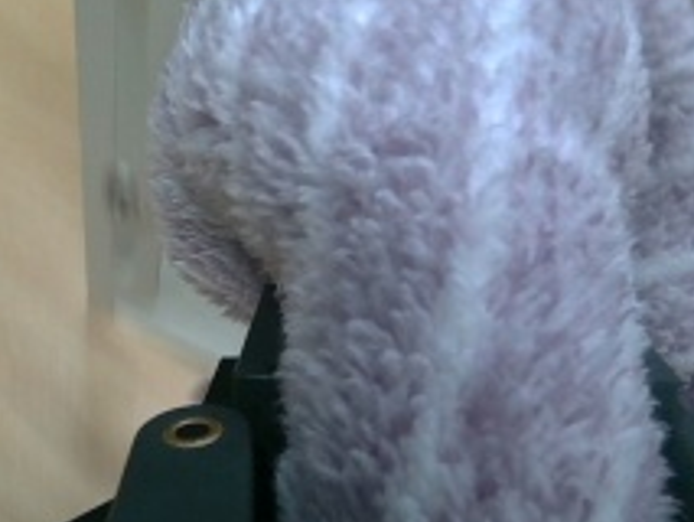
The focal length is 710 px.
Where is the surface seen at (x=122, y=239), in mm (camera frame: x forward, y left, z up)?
(202, 63, 6)

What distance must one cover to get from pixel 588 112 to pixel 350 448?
45mm

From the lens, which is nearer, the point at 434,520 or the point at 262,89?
the point at 434,520

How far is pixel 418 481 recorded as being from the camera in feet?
0.205

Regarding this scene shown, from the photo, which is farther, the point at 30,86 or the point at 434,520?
the point at 30,86

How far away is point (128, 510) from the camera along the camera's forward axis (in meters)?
0.061

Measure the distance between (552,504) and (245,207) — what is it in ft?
0.152

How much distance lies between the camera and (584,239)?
0.071 metres

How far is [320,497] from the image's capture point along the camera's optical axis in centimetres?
6.7

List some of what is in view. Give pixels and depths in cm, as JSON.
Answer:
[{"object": "cloth", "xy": [461, 233], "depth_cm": 6.9}]

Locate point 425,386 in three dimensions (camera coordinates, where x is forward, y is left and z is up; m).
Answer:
(0.065, -0.007, -0.012)

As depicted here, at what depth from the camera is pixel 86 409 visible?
0.165m

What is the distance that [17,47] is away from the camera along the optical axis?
0.821ft

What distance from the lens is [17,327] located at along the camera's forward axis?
17.5cm

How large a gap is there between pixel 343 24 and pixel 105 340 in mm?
123

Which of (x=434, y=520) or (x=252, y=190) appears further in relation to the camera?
(x=252, y=190)

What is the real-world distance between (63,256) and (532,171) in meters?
0.155

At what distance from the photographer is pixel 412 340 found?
0.067 meters
